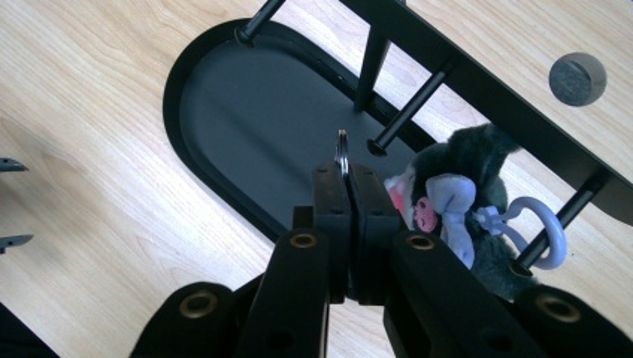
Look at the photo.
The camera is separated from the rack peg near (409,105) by 12.4 cm.
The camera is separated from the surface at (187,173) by 31.4 cm.
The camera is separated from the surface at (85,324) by 31.6 cm.
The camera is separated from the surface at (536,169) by 29.7 cm.
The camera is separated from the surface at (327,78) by 30.6 cm.
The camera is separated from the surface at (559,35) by 30.0 cm.
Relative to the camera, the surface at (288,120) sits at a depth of 30.8 cm.
